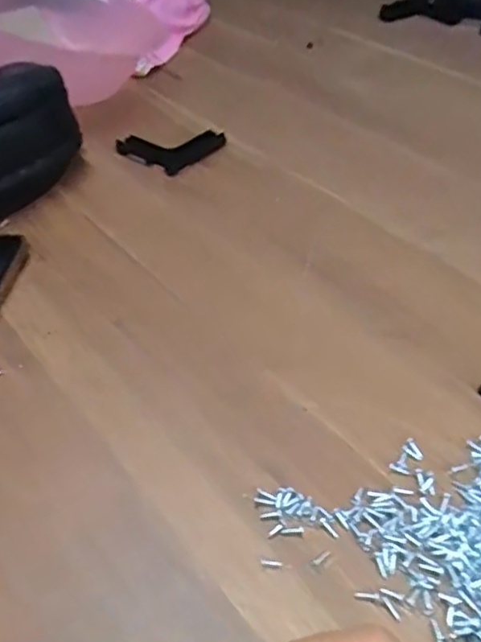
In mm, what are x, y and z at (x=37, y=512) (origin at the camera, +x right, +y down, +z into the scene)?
(-101, 95, 305)

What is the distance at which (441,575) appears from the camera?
0.276m

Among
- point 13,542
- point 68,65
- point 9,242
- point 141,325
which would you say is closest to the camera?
point 13,542

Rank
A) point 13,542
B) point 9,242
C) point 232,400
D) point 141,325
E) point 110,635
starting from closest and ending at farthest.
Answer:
1. point 110,635
2. point 13,542
3. point 232,400
4. point 141,325
5. point 9,242

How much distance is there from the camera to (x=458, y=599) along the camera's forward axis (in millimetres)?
268

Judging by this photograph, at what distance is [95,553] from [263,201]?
1.041ft

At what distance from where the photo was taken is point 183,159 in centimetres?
57.1

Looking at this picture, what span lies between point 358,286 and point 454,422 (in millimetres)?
118

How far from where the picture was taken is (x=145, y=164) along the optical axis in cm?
55.6

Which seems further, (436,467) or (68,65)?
(68,65)

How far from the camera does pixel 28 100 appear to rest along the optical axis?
0.472 m

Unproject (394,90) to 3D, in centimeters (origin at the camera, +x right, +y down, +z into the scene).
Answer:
(15.0, -22.5, 62.4)

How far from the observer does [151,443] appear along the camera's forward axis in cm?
32.9

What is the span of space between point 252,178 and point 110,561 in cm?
35.7

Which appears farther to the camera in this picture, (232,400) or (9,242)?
(9,242)

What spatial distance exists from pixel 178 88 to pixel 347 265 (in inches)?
14.79

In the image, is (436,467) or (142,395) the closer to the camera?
(436,467)

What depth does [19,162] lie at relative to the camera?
1.587 ft

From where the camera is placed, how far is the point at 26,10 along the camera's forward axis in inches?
25.78

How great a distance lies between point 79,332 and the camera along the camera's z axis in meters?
0.396

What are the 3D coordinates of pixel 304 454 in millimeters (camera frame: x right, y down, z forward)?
(33, 70, 325)

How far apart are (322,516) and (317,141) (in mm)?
383

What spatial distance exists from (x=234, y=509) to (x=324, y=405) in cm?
8.2
